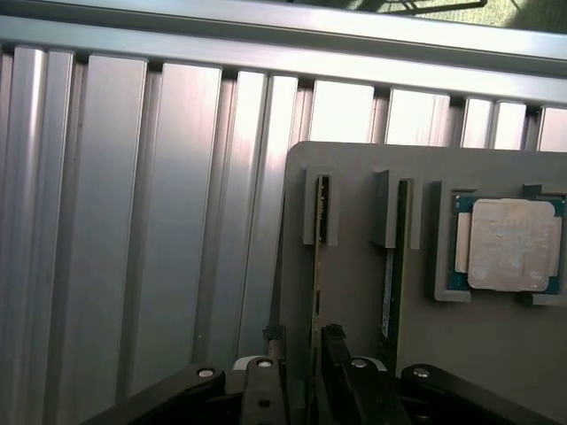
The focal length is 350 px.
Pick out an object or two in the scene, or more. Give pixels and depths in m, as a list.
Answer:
- square silver processor (510,243): 0.162 m
- grey holder (354,177): 0.175 m
- ram (317,265): 0.159 m

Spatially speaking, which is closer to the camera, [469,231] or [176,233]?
[469,231]

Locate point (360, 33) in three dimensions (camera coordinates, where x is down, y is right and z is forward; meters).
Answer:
(-0.095, 0.040, 0.179)

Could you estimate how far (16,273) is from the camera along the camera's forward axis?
18.7cm

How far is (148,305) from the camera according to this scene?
18.5 cm

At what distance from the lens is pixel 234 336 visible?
185 millimetres

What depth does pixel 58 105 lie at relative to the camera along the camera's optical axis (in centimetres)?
18.3

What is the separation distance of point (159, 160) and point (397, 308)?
138 mm

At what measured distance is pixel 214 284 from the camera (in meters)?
0.185

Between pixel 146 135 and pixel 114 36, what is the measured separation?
0.178 ft

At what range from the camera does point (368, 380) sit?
91mm

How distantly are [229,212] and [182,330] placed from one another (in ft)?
0.224

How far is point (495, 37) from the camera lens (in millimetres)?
178

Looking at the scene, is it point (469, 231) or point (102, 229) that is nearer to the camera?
point (469, 231)

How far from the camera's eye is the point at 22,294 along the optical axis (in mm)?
187

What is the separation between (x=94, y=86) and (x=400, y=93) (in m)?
0.160

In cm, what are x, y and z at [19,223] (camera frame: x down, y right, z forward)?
(0.4, -14.2, 18.6)
